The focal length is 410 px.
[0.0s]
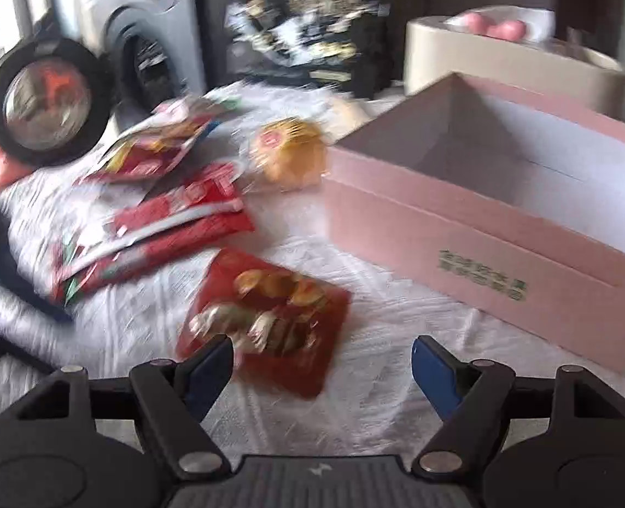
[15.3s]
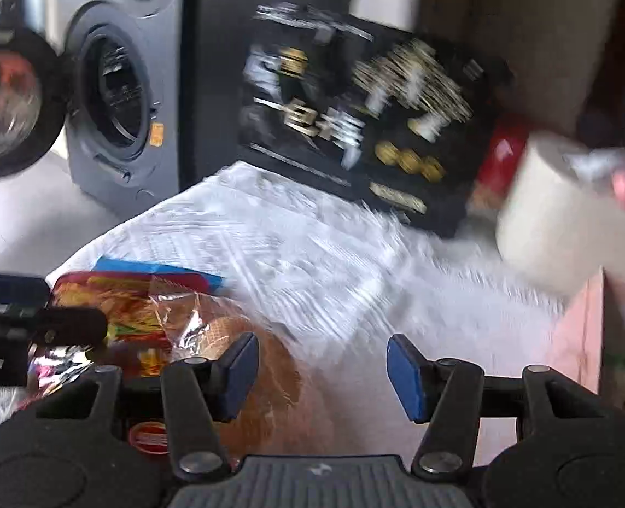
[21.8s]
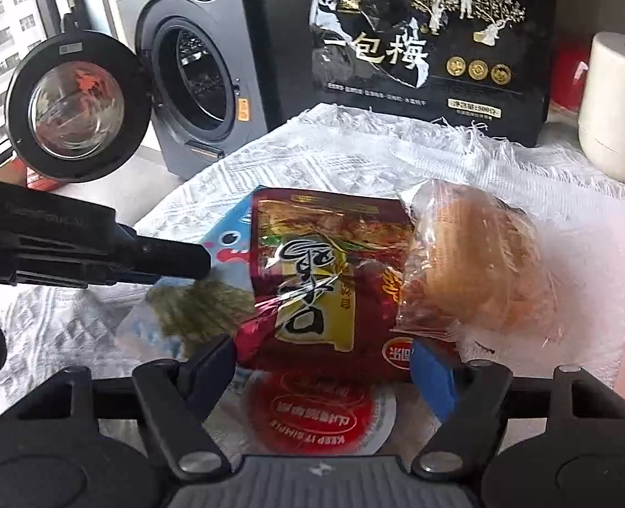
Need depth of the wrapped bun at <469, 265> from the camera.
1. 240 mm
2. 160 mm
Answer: 2. 160 mm
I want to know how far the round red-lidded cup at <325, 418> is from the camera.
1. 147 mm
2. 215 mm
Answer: 1. 147 mm
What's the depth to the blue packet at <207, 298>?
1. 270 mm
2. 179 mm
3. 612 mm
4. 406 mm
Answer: 2. 179 mm
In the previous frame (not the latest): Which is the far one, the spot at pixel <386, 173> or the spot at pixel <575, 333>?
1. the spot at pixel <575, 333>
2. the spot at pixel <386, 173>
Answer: 2. the spot at pixel <386, 173>
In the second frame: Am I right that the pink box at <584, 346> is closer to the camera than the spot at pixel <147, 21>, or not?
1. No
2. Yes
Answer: 2. Yes
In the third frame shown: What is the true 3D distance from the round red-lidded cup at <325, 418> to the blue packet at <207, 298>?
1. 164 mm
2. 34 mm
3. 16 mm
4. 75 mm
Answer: 4. 75 mm
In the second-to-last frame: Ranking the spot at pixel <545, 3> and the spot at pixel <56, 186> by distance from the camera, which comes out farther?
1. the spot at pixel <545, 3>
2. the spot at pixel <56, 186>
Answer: 2. the spot at pixel <56, 186>
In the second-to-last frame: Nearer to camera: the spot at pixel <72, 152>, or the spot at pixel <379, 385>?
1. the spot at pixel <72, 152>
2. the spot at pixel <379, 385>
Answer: 2. the spot at pixel <379, 385>
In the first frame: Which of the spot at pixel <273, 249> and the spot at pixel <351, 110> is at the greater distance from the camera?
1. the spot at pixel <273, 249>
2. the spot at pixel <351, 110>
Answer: 2. the spot at pixel <351, 110>
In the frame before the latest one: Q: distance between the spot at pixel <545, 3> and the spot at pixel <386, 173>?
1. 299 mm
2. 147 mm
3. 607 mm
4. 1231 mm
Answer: 3. 607 mm
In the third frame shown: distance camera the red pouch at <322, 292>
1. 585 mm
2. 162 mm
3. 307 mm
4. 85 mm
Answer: 2. 162 mm
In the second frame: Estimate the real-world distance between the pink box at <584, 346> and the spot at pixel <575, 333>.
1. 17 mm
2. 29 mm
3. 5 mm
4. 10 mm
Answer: 2. 29 mm
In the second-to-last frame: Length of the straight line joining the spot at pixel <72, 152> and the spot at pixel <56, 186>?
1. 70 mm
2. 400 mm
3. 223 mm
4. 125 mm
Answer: 3. 223 mm
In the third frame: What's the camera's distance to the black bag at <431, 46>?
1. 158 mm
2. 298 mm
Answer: 2. 298 mm
